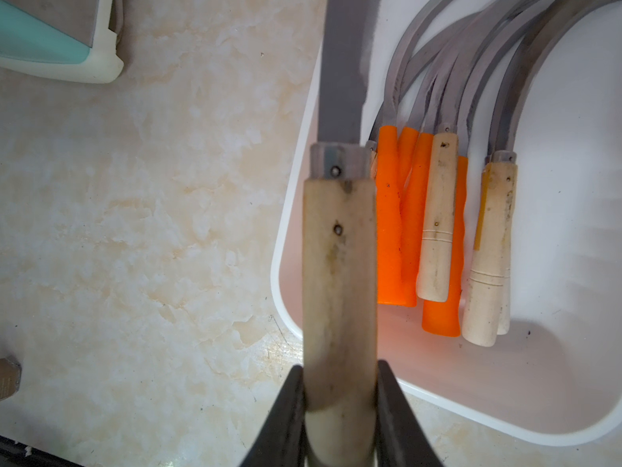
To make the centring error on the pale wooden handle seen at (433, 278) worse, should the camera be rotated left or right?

left

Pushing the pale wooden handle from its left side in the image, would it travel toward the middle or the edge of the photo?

the edge

